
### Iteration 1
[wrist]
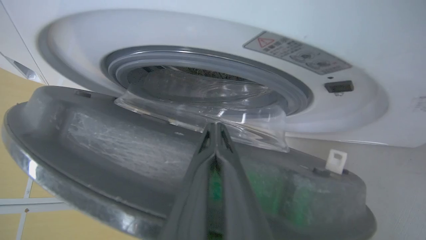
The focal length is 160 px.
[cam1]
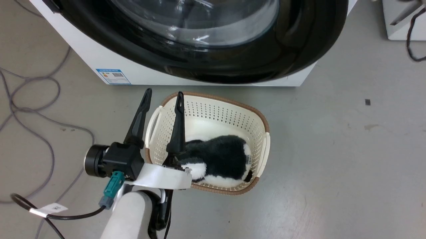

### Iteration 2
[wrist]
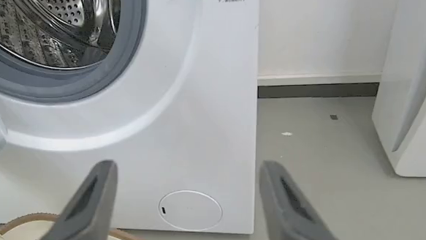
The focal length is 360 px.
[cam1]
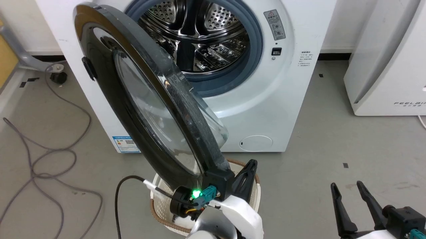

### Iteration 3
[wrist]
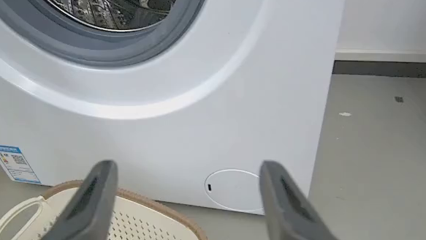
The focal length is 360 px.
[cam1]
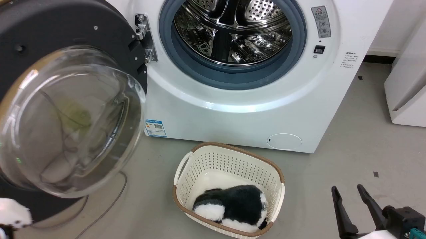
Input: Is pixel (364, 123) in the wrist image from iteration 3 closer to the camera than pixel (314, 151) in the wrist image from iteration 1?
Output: No
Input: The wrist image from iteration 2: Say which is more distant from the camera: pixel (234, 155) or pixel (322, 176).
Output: Pixel (322, 176)
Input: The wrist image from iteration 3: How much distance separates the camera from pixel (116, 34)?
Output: ~52.0cm
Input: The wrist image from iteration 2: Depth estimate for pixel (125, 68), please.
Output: ~49.8cm
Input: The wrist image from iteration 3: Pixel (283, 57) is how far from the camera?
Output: ~43.5cm
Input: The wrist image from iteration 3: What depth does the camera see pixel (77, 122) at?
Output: ~57.8cm
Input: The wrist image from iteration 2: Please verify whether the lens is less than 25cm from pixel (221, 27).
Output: No
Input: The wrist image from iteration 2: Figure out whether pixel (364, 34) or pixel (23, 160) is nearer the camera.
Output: Pixel (23, 160)
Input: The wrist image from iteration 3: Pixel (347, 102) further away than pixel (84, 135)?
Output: Yes
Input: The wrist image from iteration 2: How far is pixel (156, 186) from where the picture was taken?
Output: ~60.2cm
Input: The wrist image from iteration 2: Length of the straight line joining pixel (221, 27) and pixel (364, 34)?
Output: ~65.9cm
